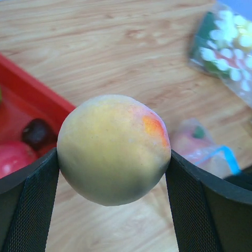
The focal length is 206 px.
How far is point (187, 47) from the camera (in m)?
0.55
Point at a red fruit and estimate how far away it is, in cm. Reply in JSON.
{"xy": [7, 160], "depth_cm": 27.6}
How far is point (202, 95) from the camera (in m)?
0.51
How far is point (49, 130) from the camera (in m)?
0.34
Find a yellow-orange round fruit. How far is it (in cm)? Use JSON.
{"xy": [114, 150], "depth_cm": 11.1}
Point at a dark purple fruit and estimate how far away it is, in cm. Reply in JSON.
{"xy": [38, 132], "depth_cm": 32.9}
